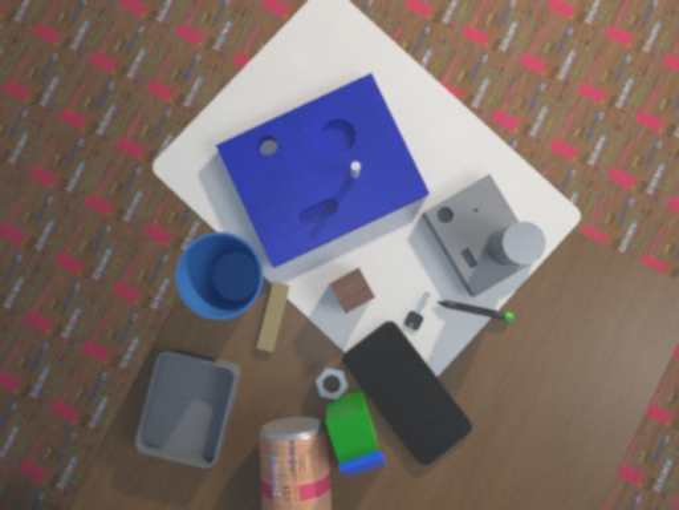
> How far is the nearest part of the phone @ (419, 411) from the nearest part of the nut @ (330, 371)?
5 mm.
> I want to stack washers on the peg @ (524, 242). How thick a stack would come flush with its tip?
59 mm.
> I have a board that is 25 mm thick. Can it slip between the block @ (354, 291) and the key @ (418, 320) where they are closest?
Yes.
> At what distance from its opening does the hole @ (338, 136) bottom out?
6 mm.
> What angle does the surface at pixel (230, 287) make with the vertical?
90 degrees.
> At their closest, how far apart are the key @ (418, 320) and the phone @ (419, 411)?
7 mm.
